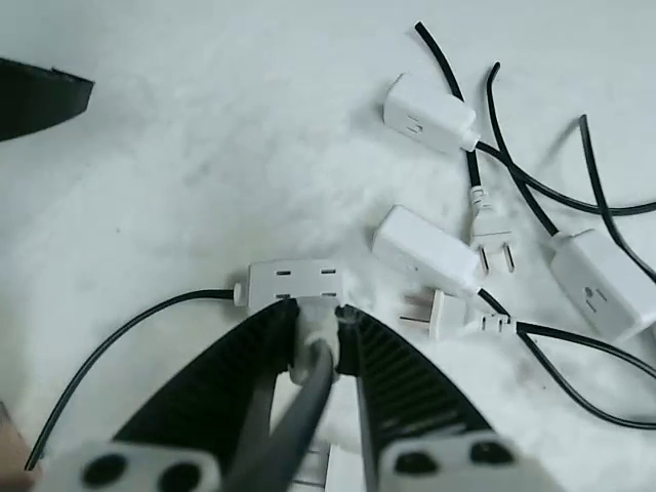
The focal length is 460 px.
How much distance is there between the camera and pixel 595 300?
8.45 inches

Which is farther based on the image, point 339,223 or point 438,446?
point 339,223

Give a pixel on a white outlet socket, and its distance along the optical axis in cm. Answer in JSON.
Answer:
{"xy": [292, 282], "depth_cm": 22.0}

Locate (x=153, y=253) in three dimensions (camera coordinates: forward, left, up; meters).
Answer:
(0.247, 0.090, -0.007)

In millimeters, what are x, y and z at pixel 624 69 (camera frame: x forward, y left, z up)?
(291, -189, 107)

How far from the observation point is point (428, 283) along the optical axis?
234mm

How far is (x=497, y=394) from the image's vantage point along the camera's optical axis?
0.712 feet

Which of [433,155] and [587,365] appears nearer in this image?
[587,365]

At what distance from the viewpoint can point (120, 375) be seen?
0.728 ft

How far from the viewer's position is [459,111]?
0.256m

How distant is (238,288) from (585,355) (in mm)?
171

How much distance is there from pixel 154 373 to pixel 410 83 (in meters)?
0.204

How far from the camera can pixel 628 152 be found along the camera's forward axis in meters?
0.267

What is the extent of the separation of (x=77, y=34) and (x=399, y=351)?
1.060 ft

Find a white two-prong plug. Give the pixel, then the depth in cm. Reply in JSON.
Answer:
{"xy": [313, 343], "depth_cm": 12.3}

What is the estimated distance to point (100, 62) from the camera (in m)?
0.306

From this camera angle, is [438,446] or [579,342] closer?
[438,446]

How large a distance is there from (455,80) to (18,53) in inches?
11.26

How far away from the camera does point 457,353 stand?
0.737ft
